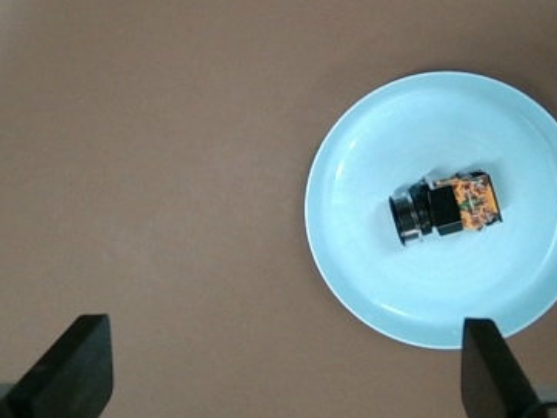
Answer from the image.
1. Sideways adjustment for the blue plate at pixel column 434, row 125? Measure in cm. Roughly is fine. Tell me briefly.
Best guess: 8 cm to the right.
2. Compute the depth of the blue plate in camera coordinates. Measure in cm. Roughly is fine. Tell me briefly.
Estimated at 40 cm.
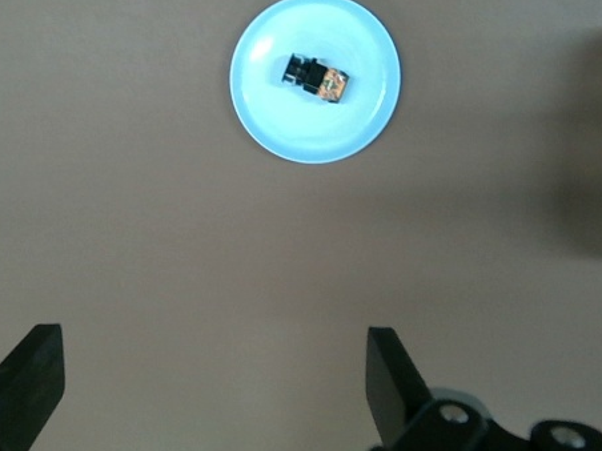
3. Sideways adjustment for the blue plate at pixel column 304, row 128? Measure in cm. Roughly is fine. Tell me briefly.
Best guess: 7 cm to the right.
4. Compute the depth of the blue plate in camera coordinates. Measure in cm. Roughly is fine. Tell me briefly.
Estimated at 59 cm.
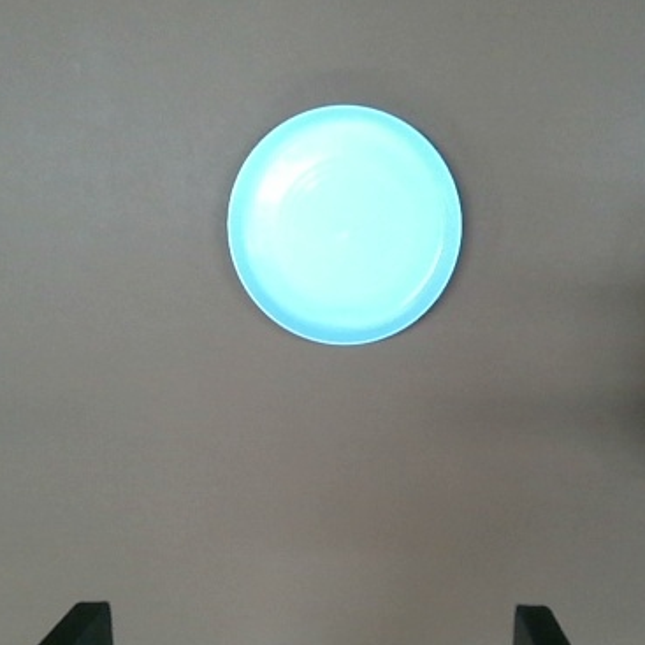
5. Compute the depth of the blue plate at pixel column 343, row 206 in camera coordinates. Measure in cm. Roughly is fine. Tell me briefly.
Estimated at 54 cm.
